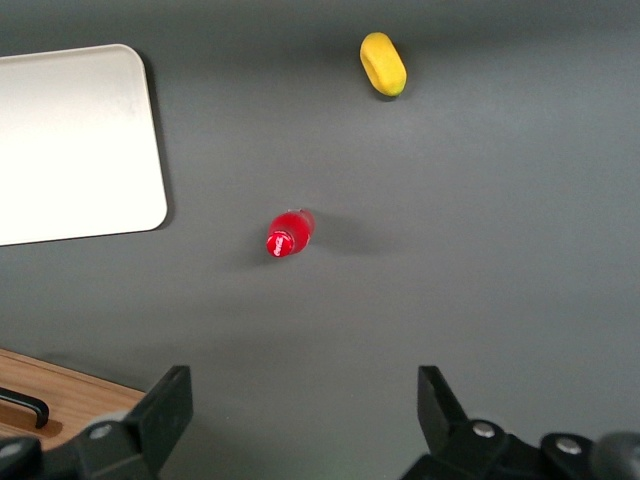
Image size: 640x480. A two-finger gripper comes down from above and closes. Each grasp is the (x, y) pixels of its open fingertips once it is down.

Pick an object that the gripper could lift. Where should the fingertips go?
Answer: [[254, 242], [314, 233]]

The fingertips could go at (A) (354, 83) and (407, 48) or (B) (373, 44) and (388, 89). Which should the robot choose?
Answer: A

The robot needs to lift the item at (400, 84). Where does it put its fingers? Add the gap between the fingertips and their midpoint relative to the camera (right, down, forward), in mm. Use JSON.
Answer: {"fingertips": [[361, 78], [401, 55]], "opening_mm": 63, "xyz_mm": [79, -242, 534]}

